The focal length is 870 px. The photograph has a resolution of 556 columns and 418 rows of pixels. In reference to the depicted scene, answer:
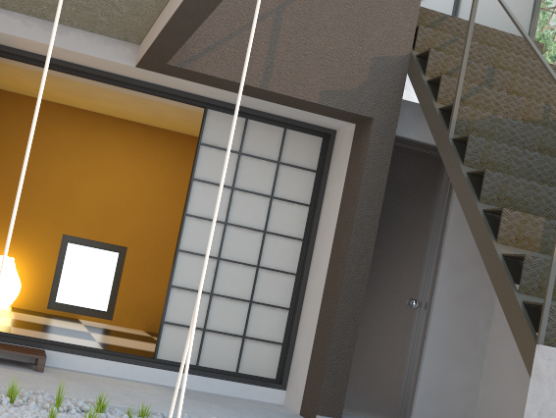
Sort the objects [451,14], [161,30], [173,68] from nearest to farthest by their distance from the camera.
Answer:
[161,30]
[173,68]
[451,14]

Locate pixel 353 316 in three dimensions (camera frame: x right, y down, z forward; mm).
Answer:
(493, 705, 5689)

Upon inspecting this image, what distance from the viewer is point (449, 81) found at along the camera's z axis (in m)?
5.42

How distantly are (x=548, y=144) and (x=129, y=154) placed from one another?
465 centimetres

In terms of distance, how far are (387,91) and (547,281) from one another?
2.28 meters

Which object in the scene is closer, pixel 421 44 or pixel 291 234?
pixel 421 44

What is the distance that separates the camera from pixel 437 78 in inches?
215

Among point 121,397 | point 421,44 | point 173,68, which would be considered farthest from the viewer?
point 421,44

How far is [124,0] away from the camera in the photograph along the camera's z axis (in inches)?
186

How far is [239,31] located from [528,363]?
2797 millimetres

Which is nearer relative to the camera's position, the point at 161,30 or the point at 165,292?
the point at 161,30

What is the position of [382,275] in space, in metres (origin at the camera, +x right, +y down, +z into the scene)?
(0.75, 0.47, 6.21)

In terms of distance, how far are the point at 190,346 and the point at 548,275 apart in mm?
2431

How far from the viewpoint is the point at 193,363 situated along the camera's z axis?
615 cm

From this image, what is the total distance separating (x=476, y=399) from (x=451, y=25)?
2.69m

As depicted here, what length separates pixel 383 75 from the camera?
19.0 ft

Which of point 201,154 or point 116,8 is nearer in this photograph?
point 116,8

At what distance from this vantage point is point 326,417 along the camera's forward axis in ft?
18.3

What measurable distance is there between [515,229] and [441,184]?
1984 millimetres

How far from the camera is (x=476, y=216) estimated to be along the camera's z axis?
15.0 feet

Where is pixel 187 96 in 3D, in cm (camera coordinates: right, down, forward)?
(-64, -79, 609)

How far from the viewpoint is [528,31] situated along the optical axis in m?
6.70

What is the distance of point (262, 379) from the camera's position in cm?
627
